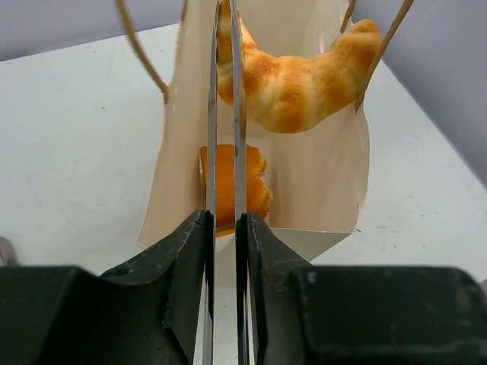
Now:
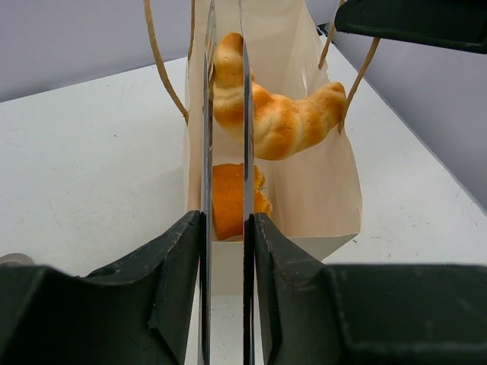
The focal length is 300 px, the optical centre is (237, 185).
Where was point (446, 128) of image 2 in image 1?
[464, 111]
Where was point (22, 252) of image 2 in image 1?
[0, 234]
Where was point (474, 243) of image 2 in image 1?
[485, 236]
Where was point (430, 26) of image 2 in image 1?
moved
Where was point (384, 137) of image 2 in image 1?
[396, 118]
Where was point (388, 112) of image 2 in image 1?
[401, 91]
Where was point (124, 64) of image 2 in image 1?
[114, 28]
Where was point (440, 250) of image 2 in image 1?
[449, 242]
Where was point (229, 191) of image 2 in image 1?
[225, 174]
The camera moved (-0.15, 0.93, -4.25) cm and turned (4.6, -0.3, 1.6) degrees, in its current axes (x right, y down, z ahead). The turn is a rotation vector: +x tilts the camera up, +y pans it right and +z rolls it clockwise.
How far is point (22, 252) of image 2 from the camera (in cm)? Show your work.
Same point in image 1: (0, 234)
Lens distortion: small
Without the rotation = (0, 234) rotated by (-4.6, 0.3, -1.6) degrees = (0, 266)
Parallax in x = 0 - 22 = -22 px
Pixels from centre = 0 - 237 = -237 px
Depth = (focal length * move right - pixels from centre * move ahead) / parallax = (300 * (-0.15) - (-237) * (-4.25)) / (-22) = (-45 - 1007.25) / (-22) = -1052.25 / (-22) = 47.8 cm
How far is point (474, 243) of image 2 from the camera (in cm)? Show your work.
Same point in image 1: (485, 236)
Lens distortion: small
Without the rotation = (485, 236) rotated by (-4.6, 0.3, -1.6) degrees = (493, 254)
Parallax in x = 493 - 474 = 19 px
Pixels from centre = 493 - 237 = 256 px
Depth = (focal length * move right - pixels from centre * move ahead) / parallax = (300 * (-0.15) - 256 * (-4.25)) / 19 = (-45 - (-1088)) / 19 = 1043 / 19 = 54.9 cm
